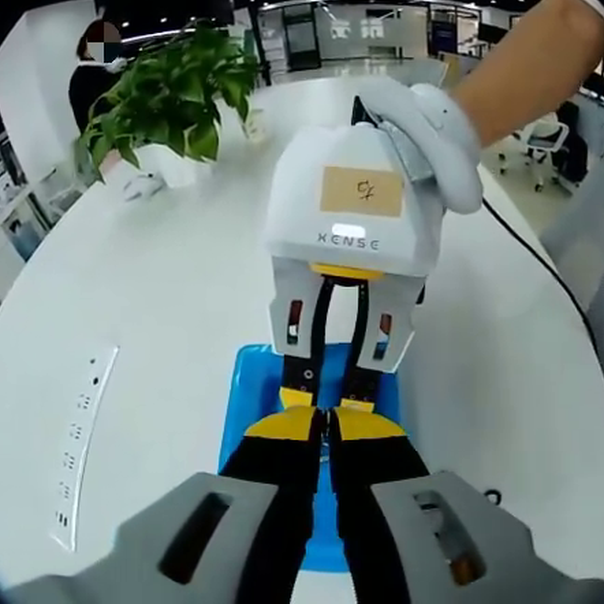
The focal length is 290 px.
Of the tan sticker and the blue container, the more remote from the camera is the blue container.
